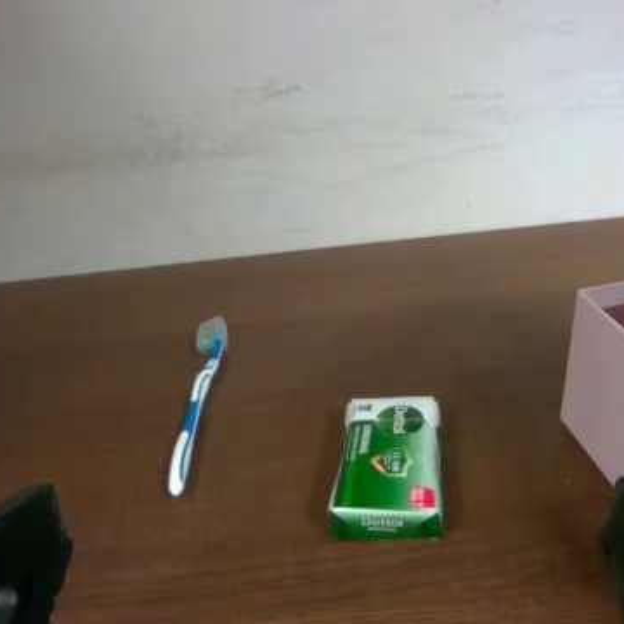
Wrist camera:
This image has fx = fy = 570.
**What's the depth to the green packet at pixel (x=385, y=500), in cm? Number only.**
27.9

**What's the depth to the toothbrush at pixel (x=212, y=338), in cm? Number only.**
46.3

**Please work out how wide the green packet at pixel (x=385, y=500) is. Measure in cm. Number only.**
5.2

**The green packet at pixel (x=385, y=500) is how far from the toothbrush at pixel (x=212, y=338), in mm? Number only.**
235

